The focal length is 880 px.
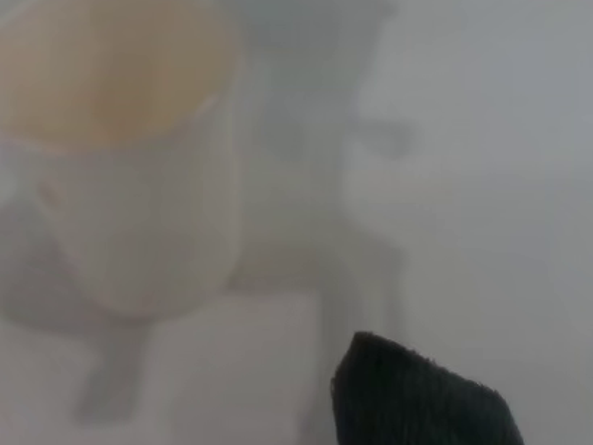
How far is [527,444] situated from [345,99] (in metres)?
0.146

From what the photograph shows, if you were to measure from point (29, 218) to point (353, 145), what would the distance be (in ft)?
0.378

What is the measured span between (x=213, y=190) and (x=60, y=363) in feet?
0.247

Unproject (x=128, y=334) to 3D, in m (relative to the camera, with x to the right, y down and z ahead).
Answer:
(-0.051, 0.034, 0.267)

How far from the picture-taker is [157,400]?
0.252m

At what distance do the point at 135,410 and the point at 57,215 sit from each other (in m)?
0.062

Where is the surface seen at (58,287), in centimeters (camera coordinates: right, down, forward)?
(-7.6, 2.1, 28.0)

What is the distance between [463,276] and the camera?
27.6 cm

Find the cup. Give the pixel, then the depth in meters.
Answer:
(123, 154), 0.204 meters

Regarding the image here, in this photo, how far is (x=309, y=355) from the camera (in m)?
0.259

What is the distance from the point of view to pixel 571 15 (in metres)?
0.355

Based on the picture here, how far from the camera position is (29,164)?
0.692 feet

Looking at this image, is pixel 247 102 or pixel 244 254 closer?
pixel 244 254

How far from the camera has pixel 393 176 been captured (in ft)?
0.998

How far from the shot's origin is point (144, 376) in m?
0.258

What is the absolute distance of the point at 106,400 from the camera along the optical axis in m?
0.253

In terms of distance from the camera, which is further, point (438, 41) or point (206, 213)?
point (438, 41)

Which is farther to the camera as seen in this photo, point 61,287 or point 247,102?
point 247,102
